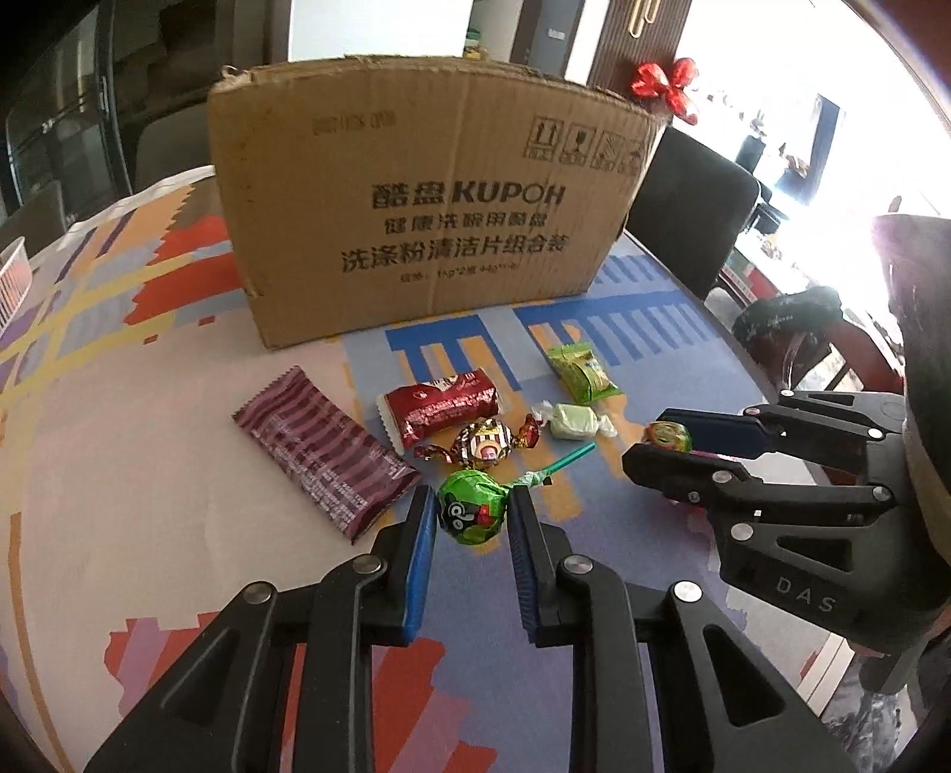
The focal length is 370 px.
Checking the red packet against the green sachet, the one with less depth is the red packet.
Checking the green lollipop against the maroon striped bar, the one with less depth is the green lollipop.
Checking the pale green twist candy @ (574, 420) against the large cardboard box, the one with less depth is the large cardboard box.
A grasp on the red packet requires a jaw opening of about 2.3 centimetres.
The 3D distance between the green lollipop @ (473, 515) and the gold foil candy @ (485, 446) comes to 5.4 centimetres.
